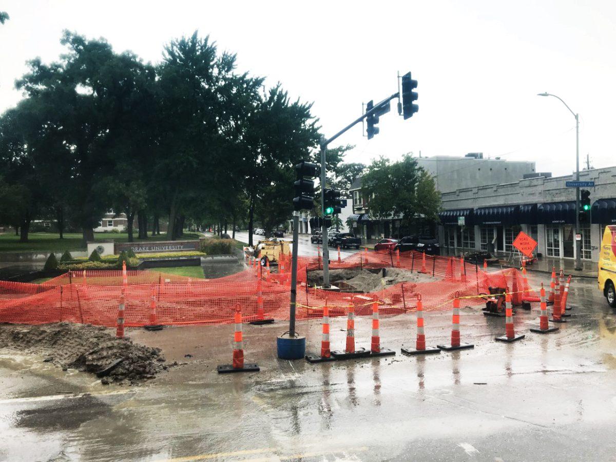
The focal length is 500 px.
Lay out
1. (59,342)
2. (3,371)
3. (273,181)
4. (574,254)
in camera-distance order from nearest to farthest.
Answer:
(3,371) → (59,342) → (574,254) → (273,181)

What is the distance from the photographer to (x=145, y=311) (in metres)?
13.5

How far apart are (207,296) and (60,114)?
1378 inches

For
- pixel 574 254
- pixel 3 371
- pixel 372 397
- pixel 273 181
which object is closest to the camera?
pixel 372 397

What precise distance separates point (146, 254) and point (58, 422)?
99.3ft

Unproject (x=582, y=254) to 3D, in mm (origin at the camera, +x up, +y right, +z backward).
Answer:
(-1571, 18061, -32688)

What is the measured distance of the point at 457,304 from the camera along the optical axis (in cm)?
1014

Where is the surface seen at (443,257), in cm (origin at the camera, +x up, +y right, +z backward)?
(-155, 778, -2855)

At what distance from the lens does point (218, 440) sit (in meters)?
5.73

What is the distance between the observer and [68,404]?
7020mm

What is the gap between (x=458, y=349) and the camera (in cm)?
1010

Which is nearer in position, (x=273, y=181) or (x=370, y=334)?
(x=370, y=334)

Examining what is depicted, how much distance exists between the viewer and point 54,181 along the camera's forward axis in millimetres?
45781

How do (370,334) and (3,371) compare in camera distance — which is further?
(370,334)

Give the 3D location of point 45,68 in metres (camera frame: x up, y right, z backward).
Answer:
(14.46, -23.32, -44.19)

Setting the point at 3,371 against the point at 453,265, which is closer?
the point at 3,371

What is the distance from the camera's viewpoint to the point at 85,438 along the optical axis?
5.82 m

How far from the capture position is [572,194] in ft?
109

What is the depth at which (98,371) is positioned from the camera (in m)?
8.35

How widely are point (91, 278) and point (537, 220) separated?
96.3 feet

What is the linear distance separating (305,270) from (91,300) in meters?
10.3

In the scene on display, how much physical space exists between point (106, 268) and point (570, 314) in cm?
2153

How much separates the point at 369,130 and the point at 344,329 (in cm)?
688
